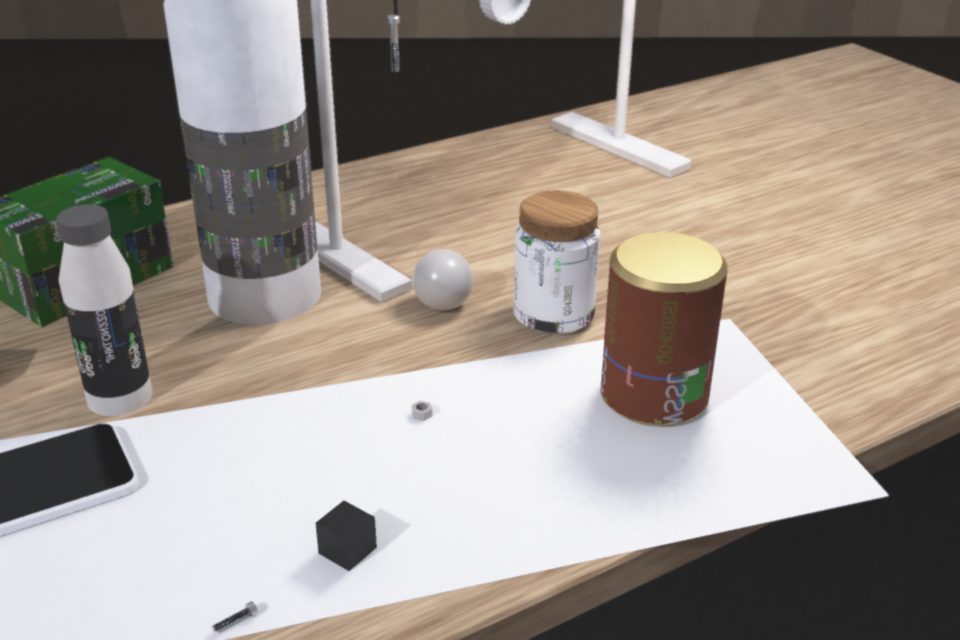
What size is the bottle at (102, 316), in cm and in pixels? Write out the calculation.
True size ≈ 14.3 cm
Opposite edges: (80, 205), (122, 414)
Apparent size = sqrt((122 - 80)^2 + (414 - 205)^2) = 213 px
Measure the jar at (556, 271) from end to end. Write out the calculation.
True size ≈ 10.5 cm
Opposite edges: (555, 334), (558, 190)
Apparent size = sqrt((558 - 555)^2 + (334 - 190)^2) = 144 px
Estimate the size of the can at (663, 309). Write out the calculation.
True size ≈ 12.6 cm
Opposite edges: (652, 425), (671, 233)
Apparent size = sqrt((671 - 652)^2 + (425 - 233)^2) = 193 px
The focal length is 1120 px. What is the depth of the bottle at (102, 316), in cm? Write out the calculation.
Depth = focal length * true size / apparent size = 1120 * 14.3 / 213 = 75.2 cm
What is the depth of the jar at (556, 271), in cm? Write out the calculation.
Depth = focal length * true size / apparent size = 1120 * 10.5 / 144 = 81.7 cm
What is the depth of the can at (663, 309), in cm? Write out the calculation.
Depth = focal length * true size / apparent size = 1120 * 12.6 / 193 = 73.1 cm
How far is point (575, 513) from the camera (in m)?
0.671
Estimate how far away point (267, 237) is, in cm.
80.9
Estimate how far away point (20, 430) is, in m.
0.737
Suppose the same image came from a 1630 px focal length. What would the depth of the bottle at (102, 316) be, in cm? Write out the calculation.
Depth = focal length * true size / apparent size = 1630 * 14.3 / 213 = 109.4 cm
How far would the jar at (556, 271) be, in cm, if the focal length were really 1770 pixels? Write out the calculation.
Depth = focal length * true size / apparent size = 1770 * 10.5 / 144 = 129.1 cm
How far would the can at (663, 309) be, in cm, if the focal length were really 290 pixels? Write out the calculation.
Depth = focal length * true size / apparent size = 290 * 12.6 / 193 = 18.9 cm
